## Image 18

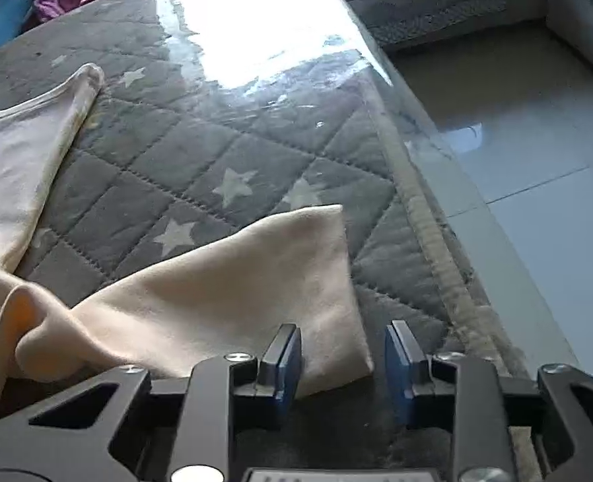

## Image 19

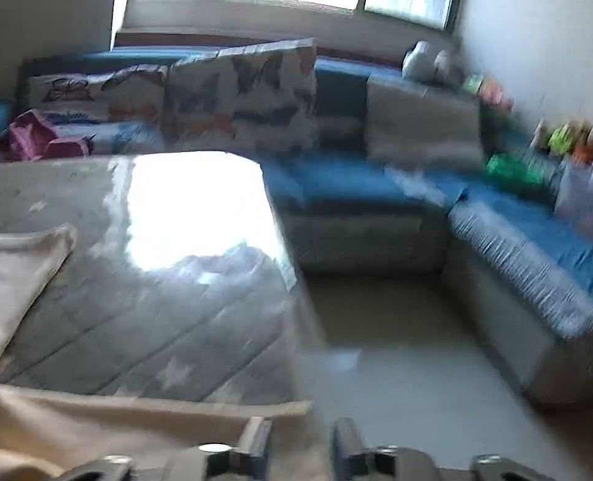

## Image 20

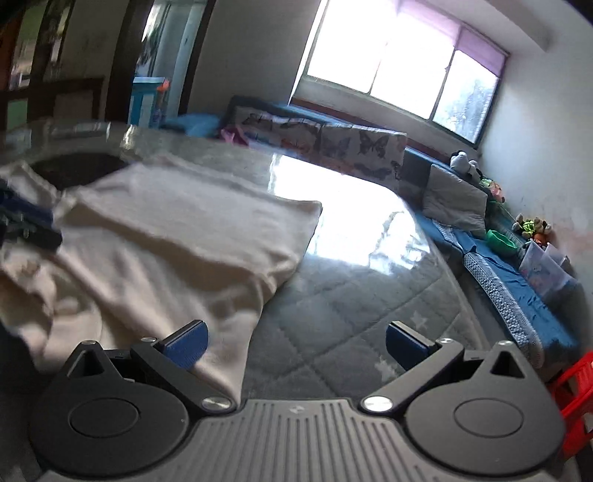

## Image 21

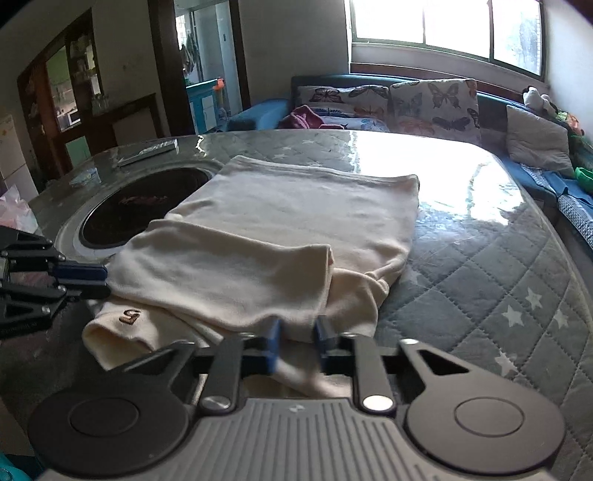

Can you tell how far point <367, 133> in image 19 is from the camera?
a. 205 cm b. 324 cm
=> a
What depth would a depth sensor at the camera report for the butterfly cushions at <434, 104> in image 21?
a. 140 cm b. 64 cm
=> a
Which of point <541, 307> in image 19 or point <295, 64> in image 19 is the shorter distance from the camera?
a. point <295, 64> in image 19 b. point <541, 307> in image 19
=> b
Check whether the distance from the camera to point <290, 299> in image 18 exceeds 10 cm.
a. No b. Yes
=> b
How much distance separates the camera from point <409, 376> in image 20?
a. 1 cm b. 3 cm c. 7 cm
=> c
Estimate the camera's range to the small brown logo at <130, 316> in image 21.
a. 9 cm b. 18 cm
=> b
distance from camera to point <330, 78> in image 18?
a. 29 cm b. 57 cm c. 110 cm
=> a
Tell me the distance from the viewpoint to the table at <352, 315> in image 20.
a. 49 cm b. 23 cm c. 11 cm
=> b
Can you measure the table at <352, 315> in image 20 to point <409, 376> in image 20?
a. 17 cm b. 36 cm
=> a
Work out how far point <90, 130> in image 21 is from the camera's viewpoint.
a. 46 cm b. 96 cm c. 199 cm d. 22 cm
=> c
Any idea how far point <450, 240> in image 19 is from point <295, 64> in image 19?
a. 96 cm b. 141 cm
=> a
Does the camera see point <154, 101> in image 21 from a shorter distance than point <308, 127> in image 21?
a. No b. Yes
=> a
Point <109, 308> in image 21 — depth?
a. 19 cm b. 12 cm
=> a
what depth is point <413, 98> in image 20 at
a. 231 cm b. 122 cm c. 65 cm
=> a
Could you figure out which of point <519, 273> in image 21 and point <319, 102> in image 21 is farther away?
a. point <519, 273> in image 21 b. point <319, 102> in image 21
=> b
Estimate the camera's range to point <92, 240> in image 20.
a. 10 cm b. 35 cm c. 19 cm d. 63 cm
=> c
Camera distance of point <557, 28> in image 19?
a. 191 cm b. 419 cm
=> a
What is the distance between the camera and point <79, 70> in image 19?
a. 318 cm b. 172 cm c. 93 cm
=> b
